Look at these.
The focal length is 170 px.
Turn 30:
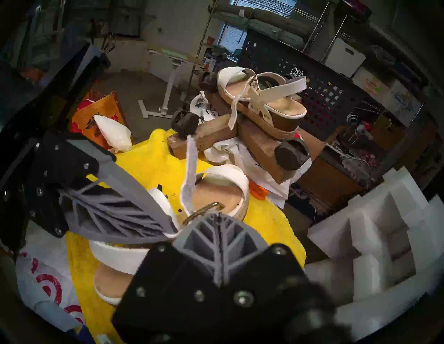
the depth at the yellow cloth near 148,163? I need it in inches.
10.6 inches

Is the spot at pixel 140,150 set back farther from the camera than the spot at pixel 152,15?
no

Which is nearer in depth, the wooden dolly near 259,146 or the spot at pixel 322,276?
the wooden dolly near 259,146

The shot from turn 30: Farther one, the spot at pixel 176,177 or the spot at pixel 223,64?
the spot at pixel 223,64

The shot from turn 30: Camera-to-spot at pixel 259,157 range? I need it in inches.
12.8 inches

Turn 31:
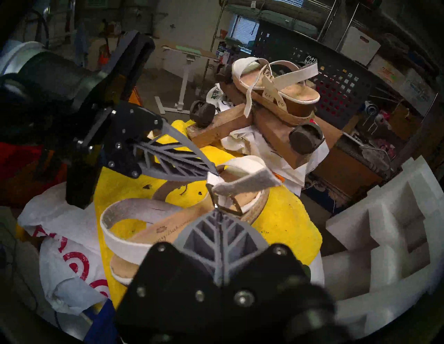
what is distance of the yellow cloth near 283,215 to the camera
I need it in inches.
11.3 inches

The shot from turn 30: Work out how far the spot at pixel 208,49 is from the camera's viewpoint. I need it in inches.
81.2 inches

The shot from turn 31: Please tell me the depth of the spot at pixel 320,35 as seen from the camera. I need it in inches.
56.5 inches

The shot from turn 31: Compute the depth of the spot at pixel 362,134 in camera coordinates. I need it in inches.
63.2 inches

